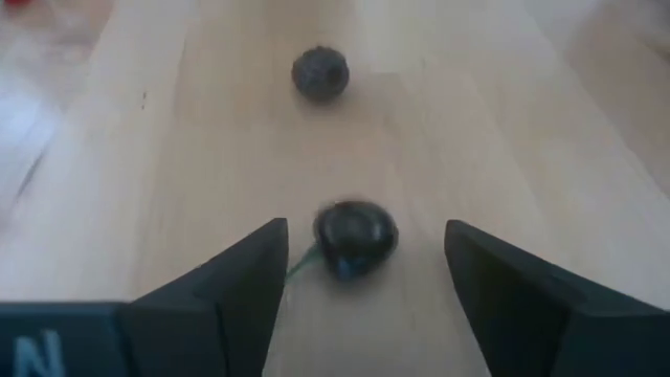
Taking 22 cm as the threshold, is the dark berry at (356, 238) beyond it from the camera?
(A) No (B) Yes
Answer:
(A)
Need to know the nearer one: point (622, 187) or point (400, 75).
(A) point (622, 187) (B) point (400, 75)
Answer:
(A)
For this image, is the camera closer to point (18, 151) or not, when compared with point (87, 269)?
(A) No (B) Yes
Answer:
(A)
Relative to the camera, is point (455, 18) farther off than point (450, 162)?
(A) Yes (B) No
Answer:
(A)
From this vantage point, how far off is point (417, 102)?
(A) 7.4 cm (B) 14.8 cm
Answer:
(B)
